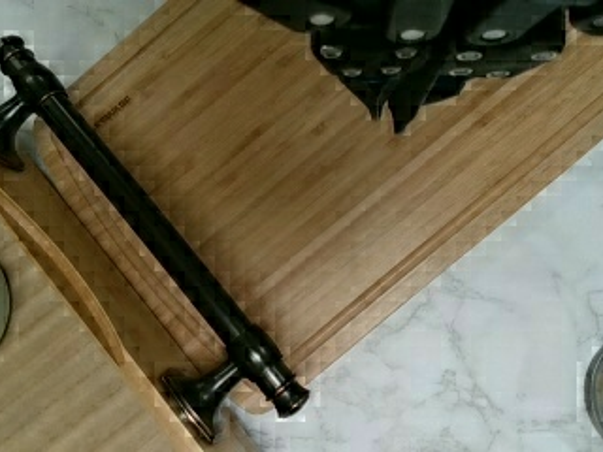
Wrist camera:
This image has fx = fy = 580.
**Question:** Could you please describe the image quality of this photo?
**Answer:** Slightly soft, with blocky compression artifacts

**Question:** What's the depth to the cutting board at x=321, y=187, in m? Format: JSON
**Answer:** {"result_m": 0.435}

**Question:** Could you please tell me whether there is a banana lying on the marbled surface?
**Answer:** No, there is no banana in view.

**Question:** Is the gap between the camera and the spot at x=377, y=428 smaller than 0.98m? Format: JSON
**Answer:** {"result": true}

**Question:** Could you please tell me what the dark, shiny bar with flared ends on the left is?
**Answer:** A drawer or cabinet handle

